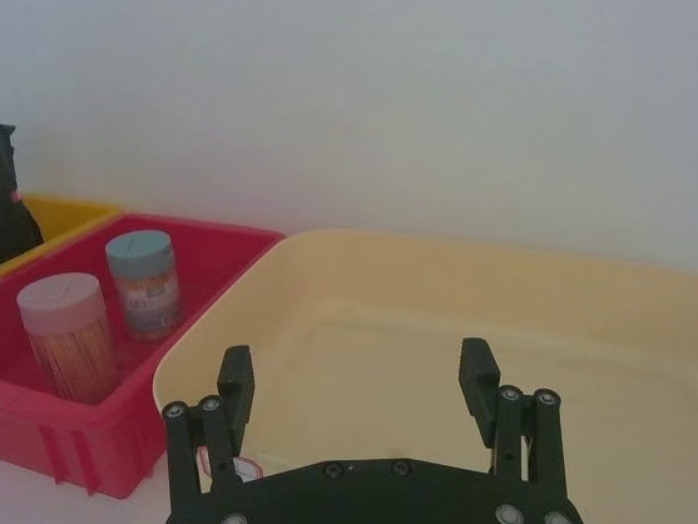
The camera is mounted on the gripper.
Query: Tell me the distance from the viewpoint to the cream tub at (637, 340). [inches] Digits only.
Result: 14.5
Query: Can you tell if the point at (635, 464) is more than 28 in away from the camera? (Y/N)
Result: N
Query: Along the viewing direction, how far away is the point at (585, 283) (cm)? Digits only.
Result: 36.9
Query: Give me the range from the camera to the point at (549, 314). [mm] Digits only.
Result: 385
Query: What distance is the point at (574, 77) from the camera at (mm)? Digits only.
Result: 349
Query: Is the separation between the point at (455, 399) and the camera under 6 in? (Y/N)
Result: N
